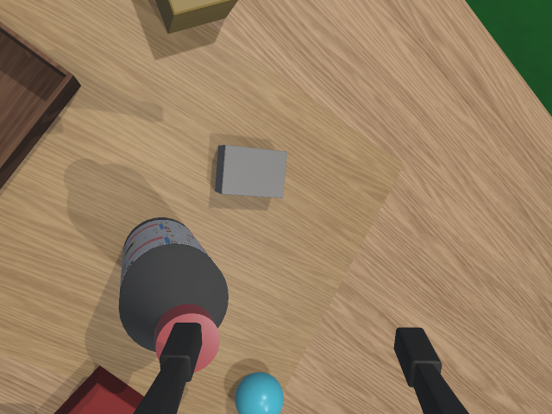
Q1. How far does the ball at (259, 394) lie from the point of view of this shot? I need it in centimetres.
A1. 37.7 cm from the camera.

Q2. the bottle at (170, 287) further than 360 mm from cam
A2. No

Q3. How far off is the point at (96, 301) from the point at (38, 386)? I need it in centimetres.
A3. My estimate is 8.6 cm.

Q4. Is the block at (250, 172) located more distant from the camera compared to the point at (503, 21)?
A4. No

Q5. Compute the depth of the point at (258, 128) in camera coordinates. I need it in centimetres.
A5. Roughly 38.8 cm from the viewpoint.

